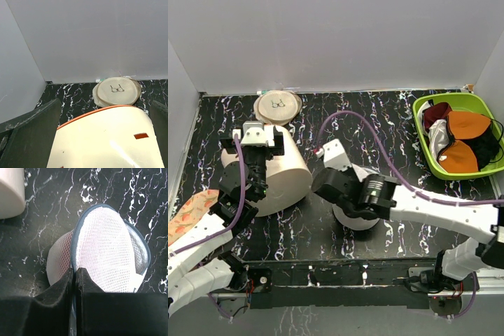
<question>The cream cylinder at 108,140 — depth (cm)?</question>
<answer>18.5</answer>
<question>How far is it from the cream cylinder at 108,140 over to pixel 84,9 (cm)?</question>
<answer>48.6</answer>
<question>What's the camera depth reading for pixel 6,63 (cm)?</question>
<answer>56.1</answer>
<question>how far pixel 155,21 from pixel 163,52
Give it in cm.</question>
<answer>12.8</answer>
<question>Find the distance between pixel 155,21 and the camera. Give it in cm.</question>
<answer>50.6</answer>
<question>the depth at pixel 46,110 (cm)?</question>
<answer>12.0</answer>
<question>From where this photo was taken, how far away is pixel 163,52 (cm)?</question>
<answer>56.5</answer>
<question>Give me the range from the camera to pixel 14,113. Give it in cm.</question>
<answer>58.6</answer>
